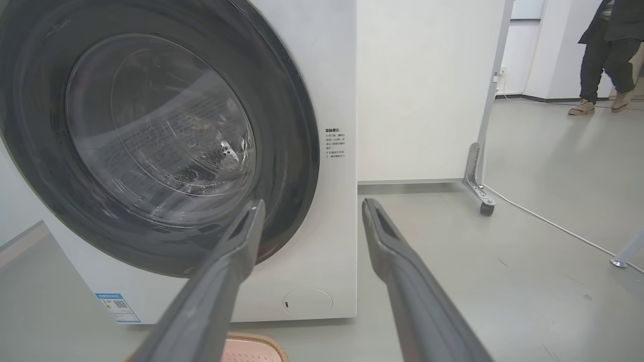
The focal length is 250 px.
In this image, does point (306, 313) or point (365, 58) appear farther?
point (365, 58)

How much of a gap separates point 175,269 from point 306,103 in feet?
1.269

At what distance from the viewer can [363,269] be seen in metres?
0.768

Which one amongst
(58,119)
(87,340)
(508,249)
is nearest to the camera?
(58,119)

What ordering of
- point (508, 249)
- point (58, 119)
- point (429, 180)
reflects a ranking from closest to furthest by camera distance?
point (58, 119) → point (508, 249) → point (429, 180)

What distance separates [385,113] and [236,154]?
0.686 metres

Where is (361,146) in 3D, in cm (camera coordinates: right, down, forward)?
(15.9, -21.9, 100.2)

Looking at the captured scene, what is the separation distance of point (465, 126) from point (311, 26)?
2.852 feet

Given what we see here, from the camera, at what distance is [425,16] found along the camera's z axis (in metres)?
0.785

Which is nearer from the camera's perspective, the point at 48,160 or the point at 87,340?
the point at 48,160

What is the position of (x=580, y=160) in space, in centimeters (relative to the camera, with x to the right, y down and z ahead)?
(146.3, -22.5, 133.2)

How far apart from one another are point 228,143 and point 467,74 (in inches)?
35.06

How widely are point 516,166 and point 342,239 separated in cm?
134.6

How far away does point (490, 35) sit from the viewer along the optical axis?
2.666 ft

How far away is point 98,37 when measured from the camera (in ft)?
1.029

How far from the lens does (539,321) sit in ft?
1.883

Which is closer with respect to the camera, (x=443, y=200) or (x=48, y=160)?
(x=48, y=160)

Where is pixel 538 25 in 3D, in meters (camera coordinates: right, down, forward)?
(2.357, -1.903, 2.535)

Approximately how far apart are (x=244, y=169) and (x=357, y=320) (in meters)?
0.466

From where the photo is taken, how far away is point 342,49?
1.093ft

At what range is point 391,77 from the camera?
877mm

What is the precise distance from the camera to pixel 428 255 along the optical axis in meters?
0.803

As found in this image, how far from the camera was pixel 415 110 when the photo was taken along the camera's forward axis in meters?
0.934
